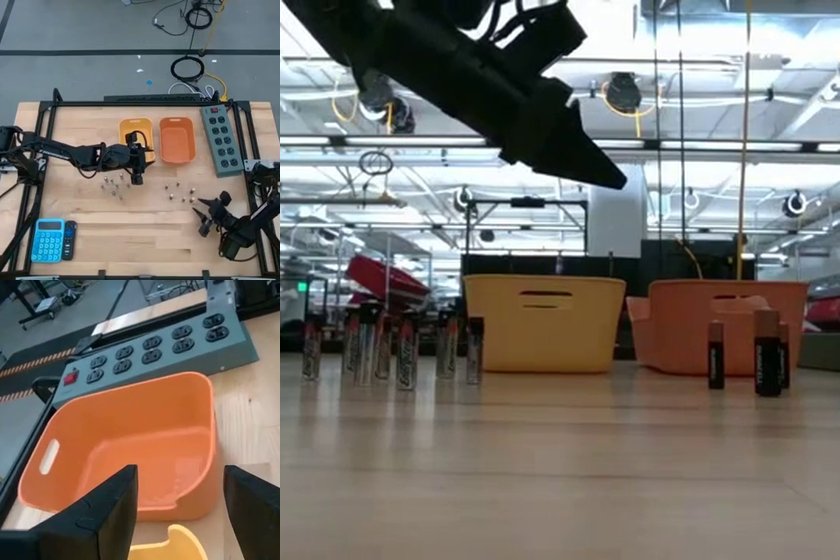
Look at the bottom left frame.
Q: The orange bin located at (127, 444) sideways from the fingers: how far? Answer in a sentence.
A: Seen from the wrist camera, the orange bin located at (127, 444) is offset from the fingertips by 58 millimetres to the left.
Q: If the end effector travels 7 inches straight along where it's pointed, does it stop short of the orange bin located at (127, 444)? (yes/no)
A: Yes.
